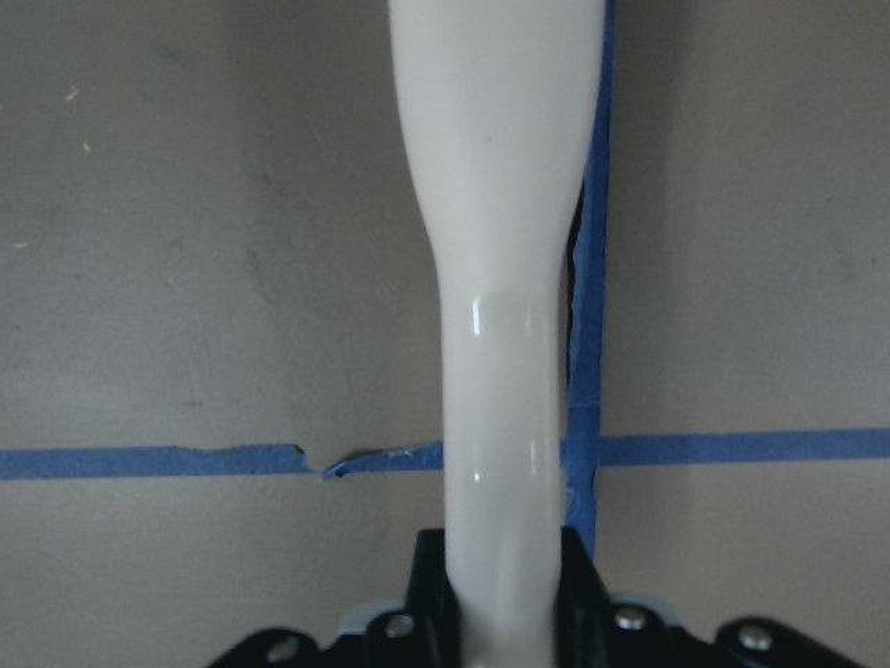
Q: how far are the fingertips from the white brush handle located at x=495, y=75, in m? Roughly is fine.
About 0.11 m
